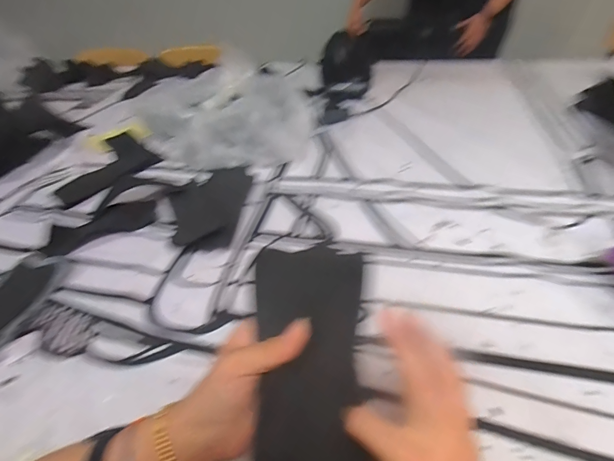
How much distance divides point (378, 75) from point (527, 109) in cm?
38.7

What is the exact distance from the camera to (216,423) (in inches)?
9.66

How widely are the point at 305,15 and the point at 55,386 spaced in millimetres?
1284

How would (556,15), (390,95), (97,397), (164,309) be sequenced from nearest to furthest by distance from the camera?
1. (97,397)
2. (164,309)
3. (390,95)
4. (556,15)

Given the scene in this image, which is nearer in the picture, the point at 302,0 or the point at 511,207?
the point at 511,207

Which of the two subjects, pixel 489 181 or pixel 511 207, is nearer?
pixel 511 207

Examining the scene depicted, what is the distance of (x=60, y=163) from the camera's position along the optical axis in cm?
81.3

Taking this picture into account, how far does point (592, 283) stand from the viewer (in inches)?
16.16

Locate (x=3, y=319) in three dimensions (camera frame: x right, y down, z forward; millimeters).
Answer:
(-394, 115, 447)

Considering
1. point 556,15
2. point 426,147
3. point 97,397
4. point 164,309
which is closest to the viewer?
point 97,397

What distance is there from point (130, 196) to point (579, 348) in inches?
26.11

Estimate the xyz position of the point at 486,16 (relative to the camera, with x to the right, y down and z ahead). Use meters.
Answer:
(0.695, -0.827, 1.335)

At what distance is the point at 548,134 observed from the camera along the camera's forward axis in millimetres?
682

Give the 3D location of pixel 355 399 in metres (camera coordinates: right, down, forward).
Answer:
(0.033, 0.116, 0.236)

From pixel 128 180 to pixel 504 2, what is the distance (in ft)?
4.857

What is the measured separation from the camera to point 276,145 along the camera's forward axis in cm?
67.7

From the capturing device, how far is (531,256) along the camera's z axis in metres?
0.452

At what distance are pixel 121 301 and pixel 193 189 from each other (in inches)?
9.23

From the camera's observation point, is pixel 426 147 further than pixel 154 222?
Yes

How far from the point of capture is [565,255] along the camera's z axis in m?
0.451

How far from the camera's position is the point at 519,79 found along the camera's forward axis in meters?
0.878

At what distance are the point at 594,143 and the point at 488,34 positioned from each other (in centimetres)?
101.2

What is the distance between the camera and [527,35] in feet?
4.645
